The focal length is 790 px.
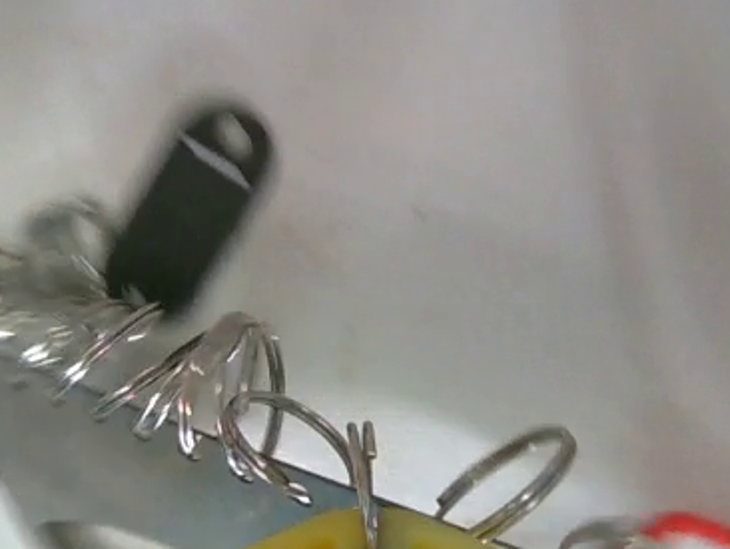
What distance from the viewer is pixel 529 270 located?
0.498ft

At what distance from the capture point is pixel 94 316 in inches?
6.25

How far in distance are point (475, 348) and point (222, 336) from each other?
0.051m

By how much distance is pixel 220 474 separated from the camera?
153mm

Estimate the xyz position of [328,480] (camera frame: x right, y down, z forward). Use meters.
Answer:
(-0.007, 0.042, 0.159)

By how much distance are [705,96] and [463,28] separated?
1.81 inches

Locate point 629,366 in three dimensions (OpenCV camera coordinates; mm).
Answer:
(51, 18, 151)

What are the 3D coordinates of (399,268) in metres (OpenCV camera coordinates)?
(0.007, -0.001, 0.156)

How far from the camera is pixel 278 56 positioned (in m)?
0.155

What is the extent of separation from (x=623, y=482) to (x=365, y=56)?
97 mm

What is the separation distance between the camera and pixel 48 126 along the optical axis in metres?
0.165

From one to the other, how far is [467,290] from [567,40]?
50 millimetres

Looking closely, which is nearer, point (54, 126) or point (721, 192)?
point (721, 192)

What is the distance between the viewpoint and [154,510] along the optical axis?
161 millimetres

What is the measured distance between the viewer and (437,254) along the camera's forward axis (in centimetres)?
15.4

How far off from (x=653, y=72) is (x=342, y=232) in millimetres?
66

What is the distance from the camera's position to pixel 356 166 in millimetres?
155

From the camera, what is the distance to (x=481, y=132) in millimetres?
150
